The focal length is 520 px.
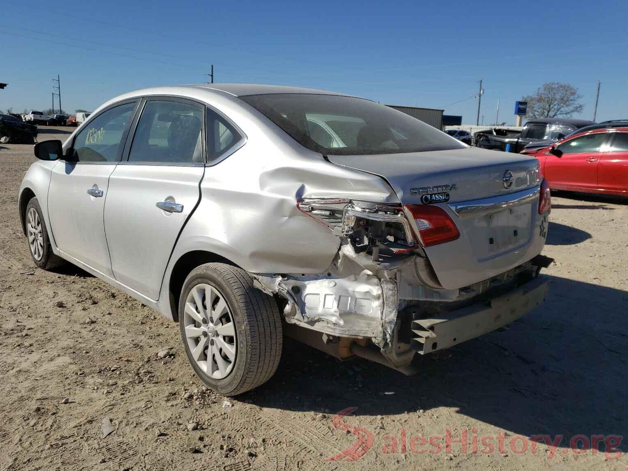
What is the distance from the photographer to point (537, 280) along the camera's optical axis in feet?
10.4

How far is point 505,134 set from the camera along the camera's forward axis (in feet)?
60.8

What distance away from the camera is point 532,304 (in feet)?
10.0

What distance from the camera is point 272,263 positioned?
2597mm

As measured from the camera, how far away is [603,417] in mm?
2875

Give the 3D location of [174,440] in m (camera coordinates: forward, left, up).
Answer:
(2.57, 0.70, -1.02)

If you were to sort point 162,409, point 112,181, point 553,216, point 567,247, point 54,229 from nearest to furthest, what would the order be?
point 162,409, point 112,181, point 54,229, point 567,247, point 553,216

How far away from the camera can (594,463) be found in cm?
249

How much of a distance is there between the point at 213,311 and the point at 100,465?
91 centimetres

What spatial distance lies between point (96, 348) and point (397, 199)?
242 centimetres

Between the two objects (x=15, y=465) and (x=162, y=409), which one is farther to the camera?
(x=162, y=409)

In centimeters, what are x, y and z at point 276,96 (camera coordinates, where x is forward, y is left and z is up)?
(328, 24, 88)

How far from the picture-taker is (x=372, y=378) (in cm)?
325

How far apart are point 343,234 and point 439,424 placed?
4.09 feet

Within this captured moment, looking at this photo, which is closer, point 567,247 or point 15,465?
point 15,465

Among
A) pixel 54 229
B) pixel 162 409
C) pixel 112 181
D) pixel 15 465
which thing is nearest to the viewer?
pixel 15 465

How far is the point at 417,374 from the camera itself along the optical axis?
3.35 metres

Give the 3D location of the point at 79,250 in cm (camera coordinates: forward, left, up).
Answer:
(414, 188, -12)

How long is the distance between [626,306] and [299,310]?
11.5ft

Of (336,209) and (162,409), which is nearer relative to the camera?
(336,209)

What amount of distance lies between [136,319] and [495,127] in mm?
18798

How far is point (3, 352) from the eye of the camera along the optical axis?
341 centimetres

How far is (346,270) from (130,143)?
2041mm
